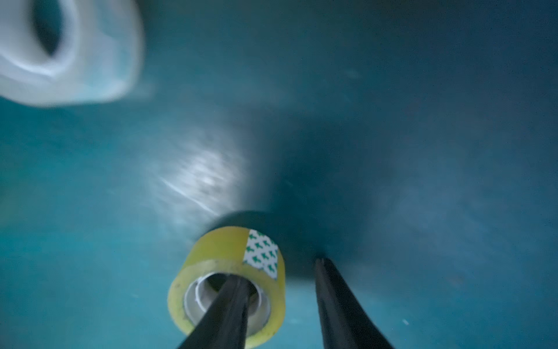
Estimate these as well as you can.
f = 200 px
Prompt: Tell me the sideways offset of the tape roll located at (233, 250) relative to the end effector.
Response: It comes to 18 mm to the left.

